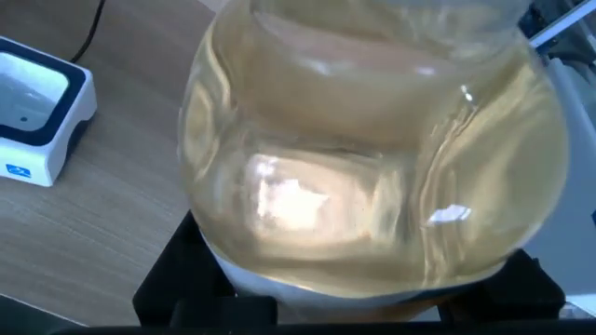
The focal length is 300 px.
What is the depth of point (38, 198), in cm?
30.5
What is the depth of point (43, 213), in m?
0.302
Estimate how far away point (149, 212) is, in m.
0.352
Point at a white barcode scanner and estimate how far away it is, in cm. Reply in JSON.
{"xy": [48, 102], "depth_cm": 29.5}
